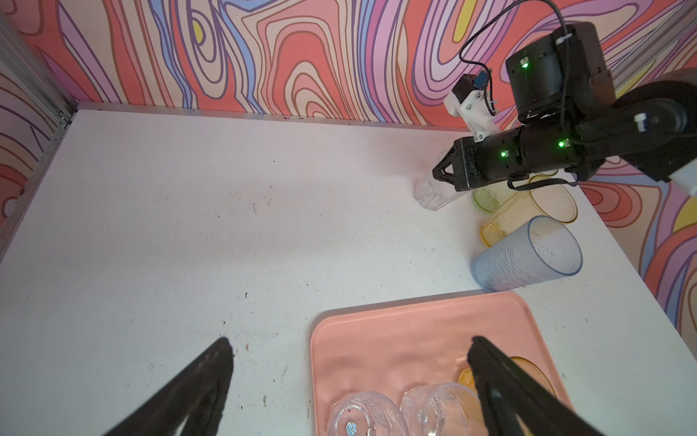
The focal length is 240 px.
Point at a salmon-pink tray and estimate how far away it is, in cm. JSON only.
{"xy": [390, 350], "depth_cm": 35.6}
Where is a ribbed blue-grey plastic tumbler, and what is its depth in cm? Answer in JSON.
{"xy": [526, 251], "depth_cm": 33.4}
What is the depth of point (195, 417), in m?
0.078
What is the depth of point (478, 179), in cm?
34.0
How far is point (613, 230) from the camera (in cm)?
61.7
